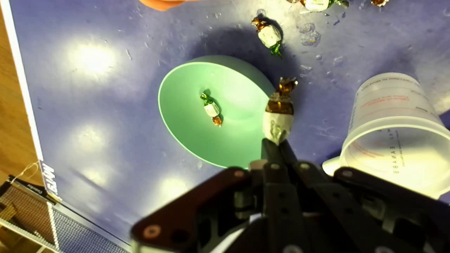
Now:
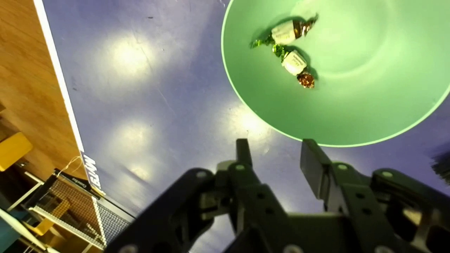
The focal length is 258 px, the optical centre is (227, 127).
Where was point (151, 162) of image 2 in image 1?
[109, 172]
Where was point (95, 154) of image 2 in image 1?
[54, 163]
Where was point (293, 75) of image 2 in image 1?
[210, 117]
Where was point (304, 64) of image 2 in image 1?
[218, 112]
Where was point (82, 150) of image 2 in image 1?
[41, 159]
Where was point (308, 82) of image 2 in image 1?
[218, 122]
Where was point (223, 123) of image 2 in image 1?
[167, 145]
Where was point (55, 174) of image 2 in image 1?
[9, 180]
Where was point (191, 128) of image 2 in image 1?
[143, 146]
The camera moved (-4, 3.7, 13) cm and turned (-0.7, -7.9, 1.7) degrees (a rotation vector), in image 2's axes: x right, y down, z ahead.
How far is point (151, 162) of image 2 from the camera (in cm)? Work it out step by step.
Same point in image 1: (109, 172)
Lens distortion: small
Corrected for the turn = (109, 172) rotated by (0.7, 7.9, -1.7) degrees = (151, 169)
Parallax in y = 169 - 162 = 7 px, too small to triangulate
Depth: about 59.4 cm
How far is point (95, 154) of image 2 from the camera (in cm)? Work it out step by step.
Same point in image 1: (54, 163)
Lens distortion: small
Corrected for the turn = (54, 163) rotated by (0.7, 7.9, -1.7) degrees = (103, 161)
Parallax in x = 103 - 95 = 8 px, too small to triangulate
Depth: about 71.6 cm
